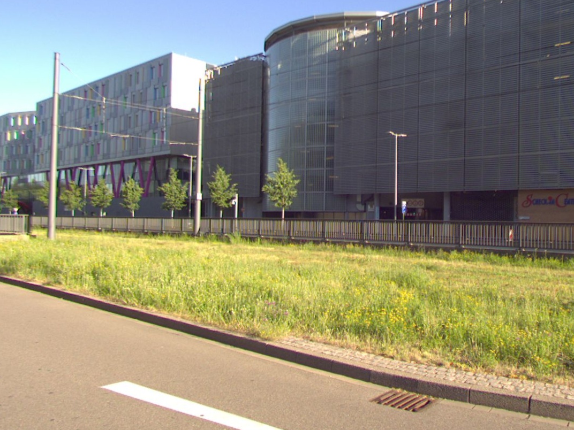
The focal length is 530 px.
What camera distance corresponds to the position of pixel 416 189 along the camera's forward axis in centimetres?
5285

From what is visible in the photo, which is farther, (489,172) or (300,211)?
(300,211)

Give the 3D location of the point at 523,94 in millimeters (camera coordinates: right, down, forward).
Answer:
(20770, -10227, 44551)

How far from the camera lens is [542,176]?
43.2m

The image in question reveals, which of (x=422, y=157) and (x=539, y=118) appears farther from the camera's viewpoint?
(x=422, y=157)

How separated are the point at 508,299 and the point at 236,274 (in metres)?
6.38

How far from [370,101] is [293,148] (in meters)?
12.0

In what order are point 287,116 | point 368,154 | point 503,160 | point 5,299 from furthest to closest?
point 287,116
point 368,154
point 503,160
point 5,299

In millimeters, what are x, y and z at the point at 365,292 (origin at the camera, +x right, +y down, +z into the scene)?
(1452, 1375, 9623)

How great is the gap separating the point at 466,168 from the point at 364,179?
48.8 feet

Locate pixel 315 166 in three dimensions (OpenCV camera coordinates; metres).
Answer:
(3.55, -5.58, 63.21)

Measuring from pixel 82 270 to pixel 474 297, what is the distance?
8.87 meters

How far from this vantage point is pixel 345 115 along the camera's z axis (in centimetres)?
6197

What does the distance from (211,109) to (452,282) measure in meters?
71.1

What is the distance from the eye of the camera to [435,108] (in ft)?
169

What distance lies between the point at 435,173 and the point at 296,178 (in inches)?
753

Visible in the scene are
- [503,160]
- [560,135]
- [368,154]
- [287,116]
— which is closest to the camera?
[560,135]

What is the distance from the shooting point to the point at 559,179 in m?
47.2

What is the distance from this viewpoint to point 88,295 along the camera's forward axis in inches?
405

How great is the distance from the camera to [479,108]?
47.7m

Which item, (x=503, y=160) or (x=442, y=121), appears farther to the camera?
(x=442, y=121)

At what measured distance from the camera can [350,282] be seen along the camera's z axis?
1181 cm

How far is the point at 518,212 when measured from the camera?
48.9m
